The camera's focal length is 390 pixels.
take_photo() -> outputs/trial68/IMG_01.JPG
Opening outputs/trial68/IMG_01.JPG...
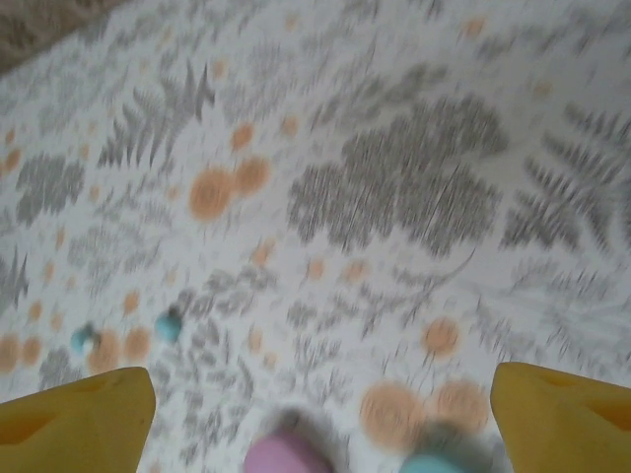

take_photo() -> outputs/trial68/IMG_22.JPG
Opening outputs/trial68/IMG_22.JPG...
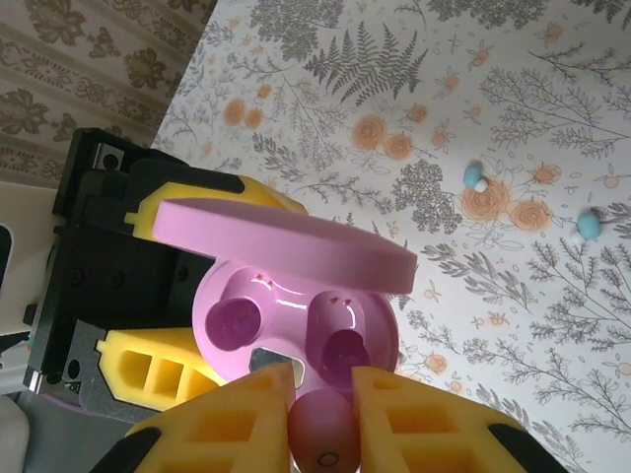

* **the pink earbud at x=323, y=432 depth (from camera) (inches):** 2.8
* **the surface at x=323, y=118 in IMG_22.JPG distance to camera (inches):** 18.4
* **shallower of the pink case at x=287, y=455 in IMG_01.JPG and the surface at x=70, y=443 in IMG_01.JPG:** surface at x=70, y=443 in IMG_01.JPG
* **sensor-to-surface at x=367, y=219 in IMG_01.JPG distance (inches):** 10.3
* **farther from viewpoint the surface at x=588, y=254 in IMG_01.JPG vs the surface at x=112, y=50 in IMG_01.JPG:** surface at x=112, y=50 in IMG_01.JPG
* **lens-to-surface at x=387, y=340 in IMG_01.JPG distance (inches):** 9.4
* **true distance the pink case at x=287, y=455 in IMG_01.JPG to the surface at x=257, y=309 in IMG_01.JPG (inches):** 3.9
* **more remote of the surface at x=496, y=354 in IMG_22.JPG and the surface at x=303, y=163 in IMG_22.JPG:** surface at x=303, y=163 in IMG_22.JPG
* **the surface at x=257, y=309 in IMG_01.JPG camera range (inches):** 11.1
